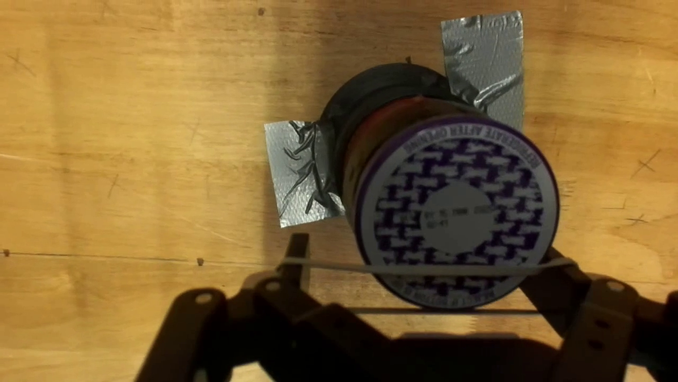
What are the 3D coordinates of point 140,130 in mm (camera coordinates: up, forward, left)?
(40, 246, 126)

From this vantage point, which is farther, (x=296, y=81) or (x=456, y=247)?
(x=296, y=81)

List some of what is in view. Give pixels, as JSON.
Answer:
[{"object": "thin pale rubber band", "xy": [424, 270]}]

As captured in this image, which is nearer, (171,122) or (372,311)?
(171,122)

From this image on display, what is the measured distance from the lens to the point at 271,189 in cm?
25.7

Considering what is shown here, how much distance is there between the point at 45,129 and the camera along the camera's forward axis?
0.802ft

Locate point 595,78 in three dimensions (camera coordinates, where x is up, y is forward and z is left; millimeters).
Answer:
(71, 242, -158)

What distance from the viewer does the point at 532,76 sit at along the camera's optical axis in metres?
0.241

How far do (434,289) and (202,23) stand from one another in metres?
0.200

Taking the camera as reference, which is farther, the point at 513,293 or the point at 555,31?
the point at 513,293

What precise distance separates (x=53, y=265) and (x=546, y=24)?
14.04 inches

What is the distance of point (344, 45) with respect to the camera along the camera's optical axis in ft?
0.767

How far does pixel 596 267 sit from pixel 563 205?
0.056 meters

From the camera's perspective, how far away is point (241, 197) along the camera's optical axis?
25.9cm

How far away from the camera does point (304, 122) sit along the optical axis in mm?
246

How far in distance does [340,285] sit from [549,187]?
183 mm

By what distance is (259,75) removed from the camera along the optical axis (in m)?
0.238

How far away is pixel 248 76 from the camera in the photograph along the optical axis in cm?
23.8
